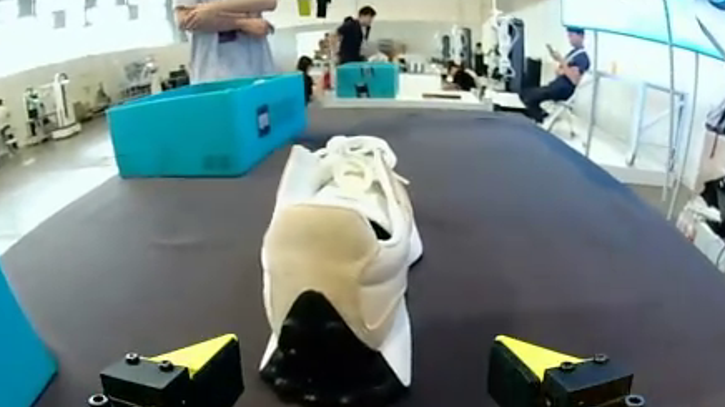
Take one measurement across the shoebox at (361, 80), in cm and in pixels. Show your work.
True span: about 29.8 cm
Edge pixels: (336, 80), (398, 80)
Span in pixels = 398 - 336 = 62 px
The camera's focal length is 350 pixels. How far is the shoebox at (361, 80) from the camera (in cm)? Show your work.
Depth = focal length * true span / span in pixels = 350 * 29.8 / 62 = 168.2 cm
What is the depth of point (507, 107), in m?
3.59
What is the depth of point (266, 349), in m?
0.22
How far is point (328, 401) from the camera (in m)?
0.17
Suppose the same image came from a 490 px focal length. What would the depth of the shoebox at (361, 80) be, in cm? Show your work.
Depth = focal length * true span / span in pixels = 490 * 29.8 / 62 = 235.5 cm
